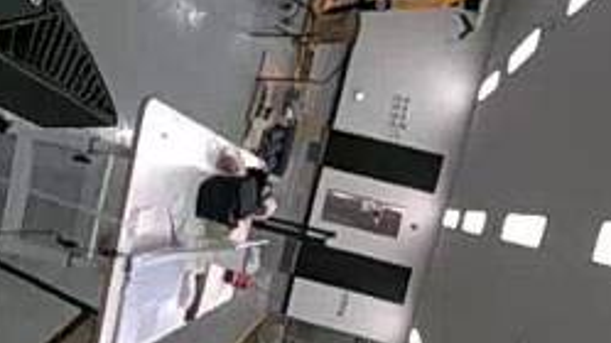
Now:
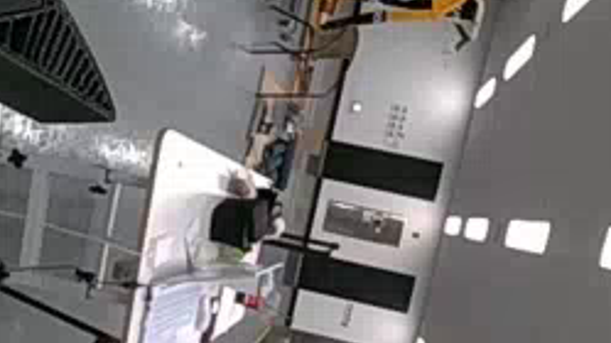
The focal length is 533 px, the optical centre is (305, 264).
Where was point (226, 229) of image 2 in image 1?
[214, 205]
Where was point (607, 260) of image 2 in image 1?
[600, 255]
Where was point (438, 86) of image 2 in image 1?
[441, 77]
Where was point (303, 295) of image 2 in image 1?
[298, 283]
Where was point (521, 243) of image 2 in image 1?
[517, 237]
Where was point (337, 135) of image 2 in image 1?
[338, 124]
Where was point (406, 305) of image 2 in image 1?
[402, 296]
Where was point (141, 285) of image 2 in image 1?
[120, 254]
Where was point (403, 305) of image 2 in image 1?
[399, 296]
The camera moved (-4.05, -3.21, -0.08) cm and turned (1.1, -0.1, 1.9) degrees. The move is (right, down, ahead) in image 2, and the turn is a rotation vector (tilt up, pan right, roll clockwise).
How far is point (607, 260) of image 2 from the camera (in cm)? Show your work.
Match in image 1: (600, 255)
Lens distortion: small
With the camera's turn undone = (600, 255) rotated by (-1.1, 0.1, -1.9) degrees = (601, 255)
Disparity in x = 601 - 607 = -6 px, too small to triangulate
Depth ~ 340.6 cm
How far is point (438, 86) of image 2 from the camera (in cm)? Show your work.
Match in image 1: (441, 77)
Lens distortion: small
With the camera's turn undone = (441, 77) rotated by (-1.1, 0.1, -1.9) degrees = (435, 84)
Disparity in x = 435 - 438 = -3 px, too small to triangulate
Depth ~ 899.9 cm
